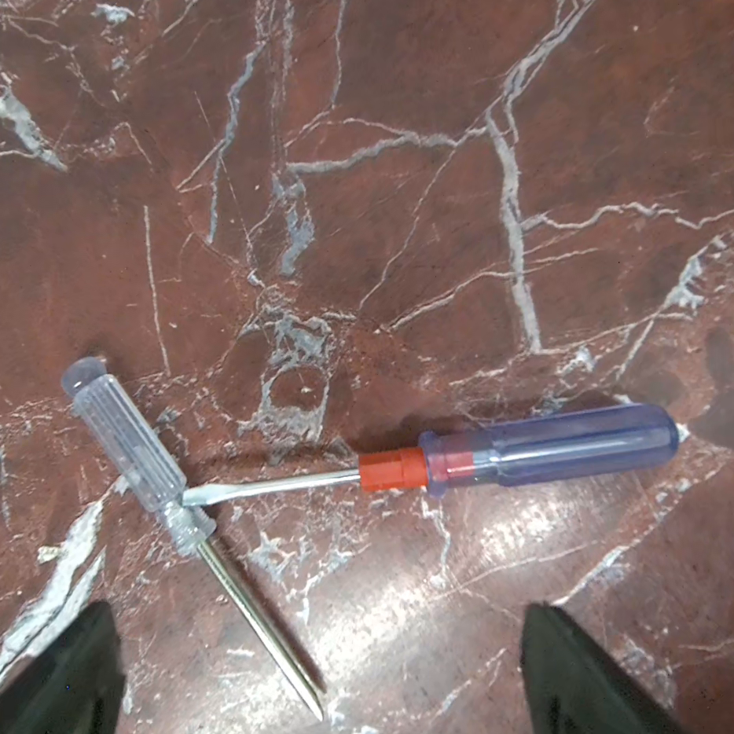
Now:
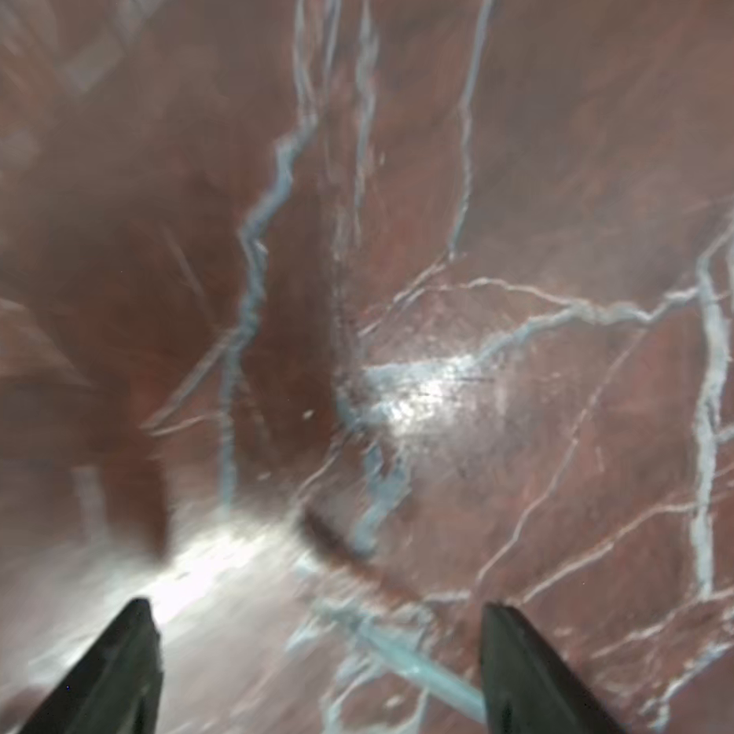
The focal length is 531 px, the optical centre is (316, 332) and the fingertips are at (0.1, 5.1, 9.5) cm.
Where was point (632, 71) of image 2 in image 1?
[427, 15]
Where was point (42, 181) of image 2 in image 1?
[144, 70]
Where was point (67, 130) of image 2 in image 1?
[157, 50]
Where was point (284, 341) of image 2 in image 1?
[245, 147]
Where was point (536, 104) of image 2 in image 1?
[374, 32]
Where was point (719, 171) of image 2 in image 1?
[489, 62]
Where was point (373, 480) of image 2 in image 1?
[292, 230]
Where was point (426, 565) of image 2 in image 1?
[325, 290]
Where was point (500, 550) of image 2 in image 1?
[373, 287]
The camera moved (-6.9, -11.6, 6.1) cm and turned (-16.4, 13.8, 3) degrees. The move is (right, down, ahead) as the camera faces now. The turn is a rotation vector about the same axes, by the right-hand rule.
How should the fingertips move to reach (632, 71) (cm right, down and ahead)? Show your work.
In image 1: (427, 15)
Lens distortion: small
With the camera's turn undone = (427, 15) rotated by (16.4, -13.8, -3) degrees = (283, -235)
Shift in x = 283 - 632 = -349 px
Pixels from centre = 283 - 316 = -33 px
Depth = (focal length * move right - pixels from centre * move ahead) / shift = (531 * (-6.9) - (-33) * 6.1) / (-349) = (-3663.9 - (-201.3)) / (-349) = -3462.6 / (-349) = 9.9 cm
Right of the camera ~ 5.9 cm
Down from the camera ~ -4.5 cm
Offset = (right, down, depth) - fingertips = (5.9, -4.5, 9.9) - (0.1, 5.1, 9.5) = (5.8, -9.6, 0.4) cm
Between the fingers? no
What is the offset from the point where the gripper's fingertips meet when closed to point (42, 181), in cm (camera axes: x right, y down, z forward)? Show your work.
In image 1: (144, 70)
Lens distortion: small, but non-square pixels can throw off triangulation
Depth by eye ~ 8.7 cm
Right of the camera ~ -4.5 cm
Down from the camera ~ -2.3 cm
Offset = (right, down, depth) - fingertips = (-4.5, -2.3, 8.7) - (0.1, 5.1, 9.5) = (-4.6, -7.4, -0.8) cm
Between the fingers? no
